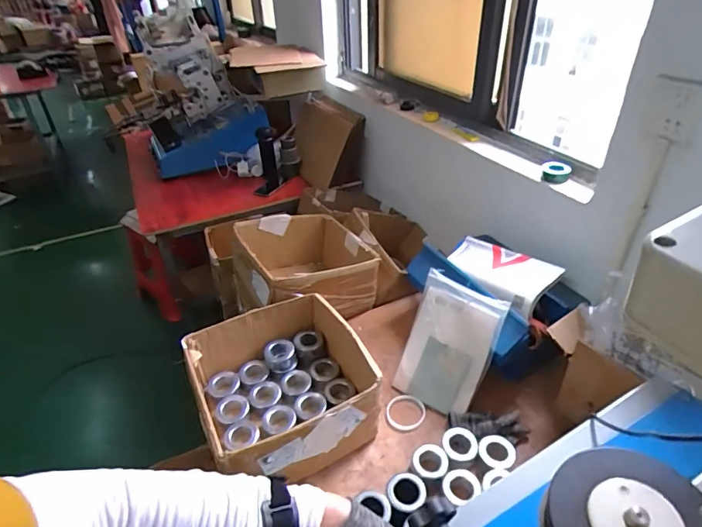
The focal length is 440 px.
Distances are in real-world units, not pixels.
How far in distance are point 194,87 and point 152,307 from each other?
3.868 feet

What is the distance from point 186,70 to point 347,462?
1.412m

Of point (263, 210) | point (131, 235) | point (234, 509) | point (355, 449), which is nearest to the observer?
point (234, 509)

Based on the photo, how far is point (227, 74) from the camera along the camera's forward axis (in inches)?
70.83

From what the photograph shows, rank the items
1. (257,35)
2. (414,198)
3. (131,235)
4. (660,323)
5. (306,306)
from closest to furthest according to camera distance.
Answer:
(660,323) → (306,306) → (414,198) → (131,235) → (257,35)

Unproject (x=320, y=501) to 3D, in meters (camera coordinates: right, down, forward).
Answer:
(-0.030, 0.238, 0.441)

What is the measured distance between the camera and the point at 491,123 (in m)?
1.299

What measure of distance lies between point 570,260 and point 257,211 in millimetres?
1005

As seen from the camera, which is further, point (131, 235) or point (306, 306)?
point (131, 235)

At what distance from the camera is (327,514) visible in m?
0.437

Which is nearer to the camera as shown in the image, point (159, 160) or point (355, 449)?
point (355, 449)

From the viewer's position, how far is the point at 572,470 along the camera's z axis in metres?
0.416

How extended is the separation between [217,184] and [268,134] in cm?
27.6

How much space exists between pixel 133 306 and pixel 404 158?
160.0cm

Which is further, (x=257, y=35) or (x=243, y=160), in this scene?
(x=257, y=35)

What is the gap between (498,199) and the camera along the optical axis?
1.430 m

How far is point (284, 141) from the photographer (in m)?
1.760

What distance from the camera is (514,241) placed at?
1.459 metres

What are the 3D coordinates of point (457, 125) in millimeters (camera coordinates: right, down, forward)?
(319, -414, 1330)

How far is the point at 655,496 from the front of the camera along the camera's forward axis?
383 millimetres

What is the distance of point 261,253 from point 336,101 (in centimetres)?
75.0

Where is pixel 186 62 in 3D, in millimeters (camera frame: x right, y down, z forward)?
(-604, -739, 1625)

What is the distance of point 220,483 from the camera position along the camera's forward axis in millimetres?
417
